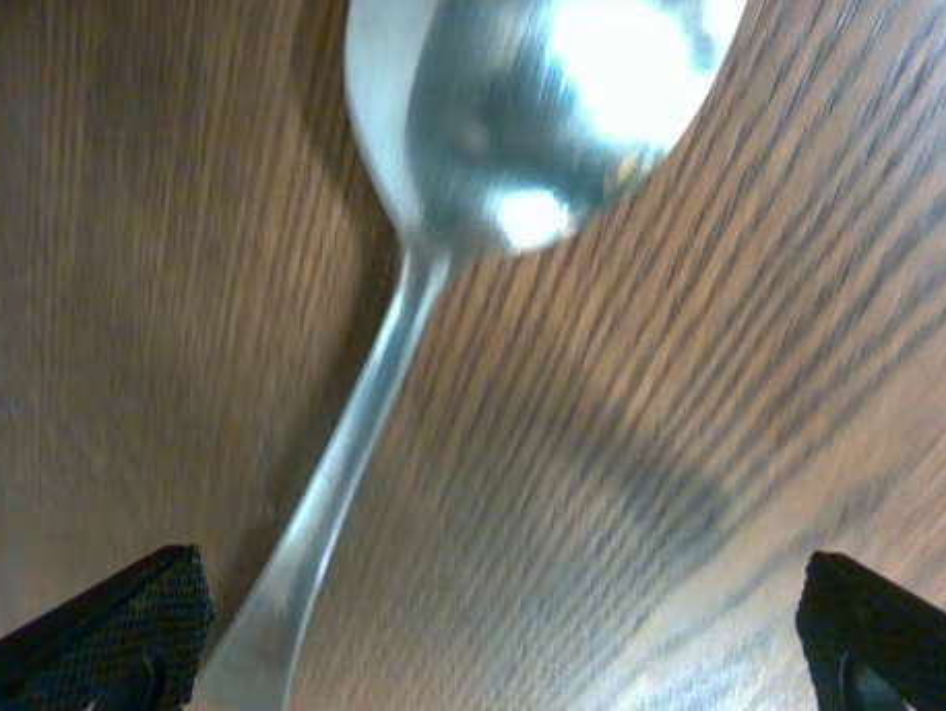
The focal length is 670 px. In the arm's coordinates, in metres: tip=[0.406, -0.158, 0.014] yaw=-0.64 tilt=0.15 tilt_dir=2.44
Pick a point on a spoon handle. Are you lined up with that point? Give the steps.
Spoon handle: at (244, 681)
Where the gripper would land: (516, 490)
Offset right in the picture ≈ -0.059 m
Offset up in the picture ≈ -0.059 m
Picture right, in the arm's axes = (cos(yaw), sin(yaw)) = (cos(-0.64), sin(-0.64)) = (0.802, -0.597)
Picture up, in the arm's axes = (-sin(yaw), cos(yaw)) = (0.597, 0.802)
Move = offset right * picture right + offset up * picture up = -0.059 * (0.802, -0.597) + (-0.059) * (0.597, 0.802) = (-0.083, -0.012) m
Target = tip + move = (0.406, -0.158) + (-0.083, -0.012) = (0.323, -0.170) m
Distance to move = sqrt((-0.083)^2 + (-0.012)^2) = 0.084 m
Lined up (within 0.02 m)? 0.084 >= 0.02, so no
